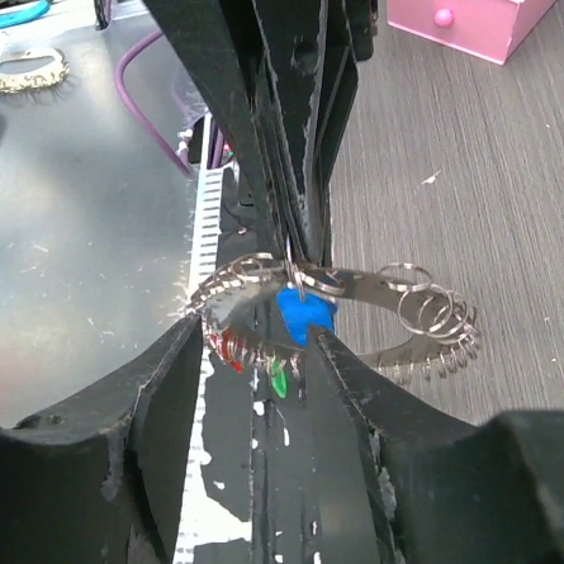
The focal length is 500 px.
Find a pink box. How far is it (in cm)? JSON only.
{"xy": [442, 6], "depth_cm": 52.1}
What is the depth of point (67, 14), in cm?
74.9
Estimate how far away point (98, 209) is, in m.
0.56
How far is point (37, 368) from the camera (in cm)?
48.9
